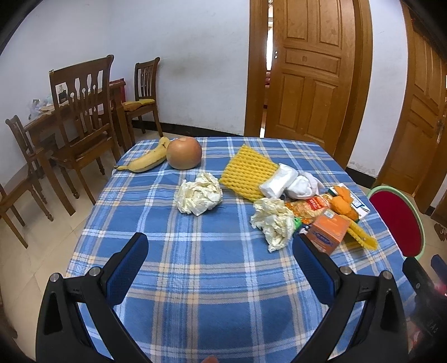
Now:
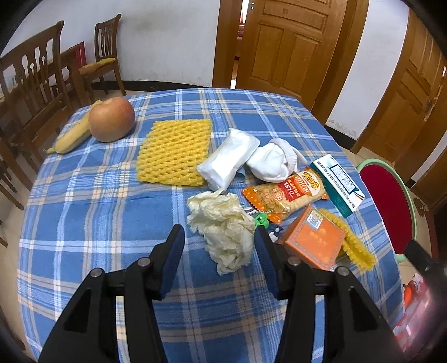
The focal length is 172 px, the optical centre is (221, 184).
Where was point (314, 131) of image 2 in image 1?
[331, 169]
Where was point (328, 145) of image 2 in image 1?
[342, 178]
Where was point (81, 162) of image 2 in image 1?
[157, 180]
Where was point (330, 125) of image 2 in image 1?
[351, 167]
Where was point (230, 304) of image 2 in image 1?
[278, 273]
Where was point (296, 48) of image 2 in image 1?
[317, 94]
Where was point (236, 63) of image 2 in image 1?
[265, 111]
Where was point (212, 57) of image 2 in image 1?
[243, 107]
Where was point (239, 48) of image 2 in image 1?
[266, 96]
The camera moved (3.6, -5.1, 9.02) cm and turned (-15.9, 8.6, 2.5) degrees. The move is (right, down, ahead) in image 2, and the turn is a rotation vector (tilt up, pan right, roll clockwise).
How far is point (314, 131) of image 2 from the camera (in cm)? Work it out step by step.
Match in image 1: (331, 169)
Lens distortion: too large to triangulate
Estimated depth ≈ 29.0 cm
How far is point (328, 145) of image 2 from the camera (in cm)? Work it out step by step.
Match in image 1: (342, 178)
Lens distortion: too large to triangulate
Estimated depth ≈ 27.0 cm
